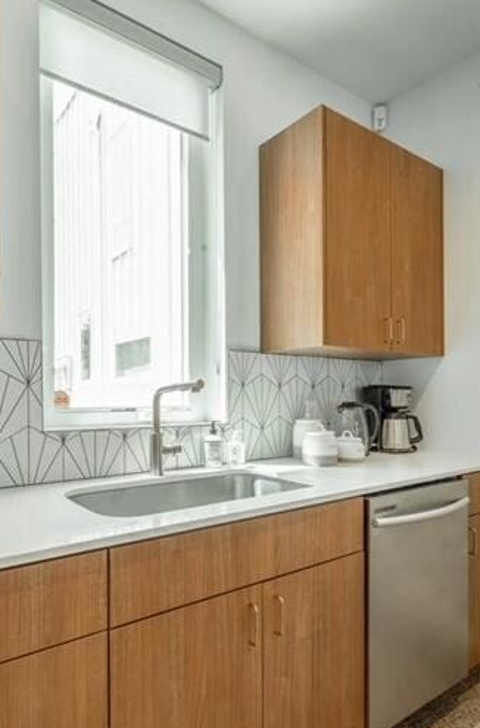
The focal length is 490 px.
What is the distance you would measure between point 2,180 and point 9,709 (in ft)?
4.60

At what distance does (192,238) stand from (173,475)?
3.30ft

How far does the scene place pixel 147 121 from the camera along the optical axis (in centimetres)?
200

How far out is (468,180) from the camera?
239 cm

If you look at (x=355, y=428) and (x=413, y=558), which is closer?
(x=413, y=558)

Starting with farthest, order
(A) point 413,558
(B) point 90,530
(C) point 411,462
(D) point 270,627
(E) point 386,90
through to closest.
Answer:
(E) point 386,90 → (C) point 411,462 → (A) point 413,558 → (D) point 270,627 → (B) point 90,530

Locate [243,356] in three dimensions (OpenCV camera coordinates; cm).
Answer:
(1, -3, 211)

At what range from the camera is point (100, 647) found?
92 cm

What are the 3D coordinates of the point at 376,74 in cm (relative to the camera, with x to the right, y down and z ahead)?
(65, -140, 252)

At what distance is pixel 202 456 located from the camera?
1.93 m

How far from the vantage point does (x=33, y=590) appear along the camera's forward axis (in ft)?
2.77

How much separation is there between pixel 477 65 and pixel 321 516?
7.32 ft

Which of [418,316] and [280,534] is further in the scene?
[418,316]

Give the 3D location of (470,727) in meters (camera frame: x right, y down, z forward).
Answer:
(0.80, 1.27, 1.68)

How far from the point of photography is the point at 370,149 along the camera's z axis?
2.10 metres

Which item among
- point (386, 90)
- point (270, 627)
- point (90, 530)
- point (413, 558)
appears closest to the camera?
point (90, 530)

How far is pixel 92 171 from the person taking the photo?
183 centimetres

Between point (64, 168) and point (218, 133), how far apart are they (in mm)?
698

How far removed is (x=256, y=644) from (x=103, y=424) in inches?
35.0

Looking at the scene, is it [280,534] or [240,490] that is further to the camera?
[240,490]

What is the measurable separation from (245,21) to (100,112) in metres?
0.78

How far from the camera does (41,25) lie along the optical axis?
167cm

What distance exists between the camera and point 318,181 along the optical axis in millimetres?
1937
